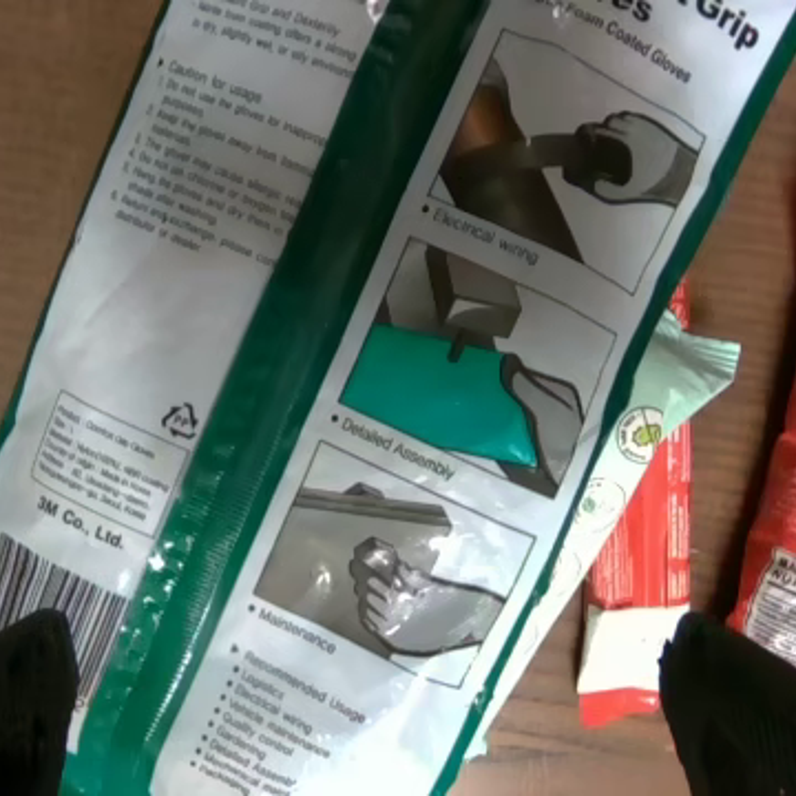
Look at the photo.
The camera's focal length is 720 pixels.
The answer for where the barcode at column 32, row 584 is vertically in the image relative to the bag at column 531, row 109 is down.
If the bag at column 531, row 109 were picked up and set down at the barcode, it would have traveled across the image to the left.
